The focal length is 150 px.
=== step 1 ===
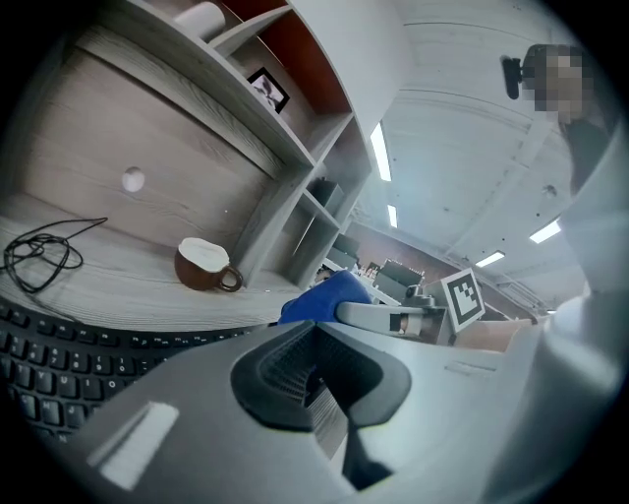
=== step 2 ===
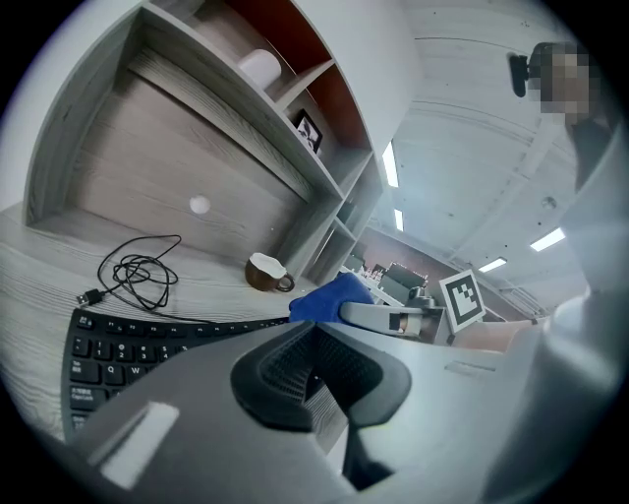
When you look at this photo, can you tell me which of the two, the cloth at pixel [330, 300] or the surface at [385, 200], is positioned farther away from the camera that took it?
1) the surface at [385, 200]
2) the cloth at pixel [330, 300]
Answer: 1) the surface at [385, 200]
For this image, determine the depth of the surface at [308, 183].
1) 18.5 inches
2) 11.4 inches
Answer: 1) 18.5 inches
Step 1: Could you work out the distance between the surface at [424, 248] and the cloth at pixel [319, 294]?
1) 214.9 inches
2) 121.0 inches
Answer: 1) 214.9 inches
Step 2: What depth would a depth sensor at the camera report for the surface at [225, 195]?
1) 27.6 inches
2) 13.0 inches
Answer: 2) 13.0 inches
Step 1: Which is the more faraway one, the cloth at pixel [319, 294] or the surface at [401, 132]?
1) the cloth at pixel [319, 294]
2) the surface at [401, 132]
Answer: 2) the surface at [401, 132]
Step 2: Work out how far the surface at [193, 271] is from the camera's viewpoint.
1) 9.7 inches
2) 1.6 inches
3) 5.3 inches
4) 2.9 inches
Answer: 1) 9.7 inches
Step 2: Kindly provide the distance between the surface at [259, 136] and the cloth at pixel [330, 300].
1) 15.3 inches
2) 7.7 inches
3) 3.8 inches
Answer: 1) 15.3 inches
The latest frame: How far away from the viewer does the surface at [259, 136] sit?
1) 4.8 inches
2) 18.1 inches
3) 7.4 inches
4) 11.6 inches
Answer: 4) 11.6 inches
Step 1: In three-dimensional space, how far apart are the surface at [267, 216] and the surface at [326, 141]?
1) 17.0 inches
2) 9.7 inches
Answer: 2) 9.7 inches
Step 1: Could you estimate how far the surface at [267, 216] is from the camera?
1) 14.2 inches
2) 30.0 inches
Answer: 1) 14.2 inches
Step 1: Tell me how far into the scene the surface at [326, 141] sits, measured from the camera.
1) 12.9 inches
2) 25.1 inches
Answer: 1) 12.9 inches
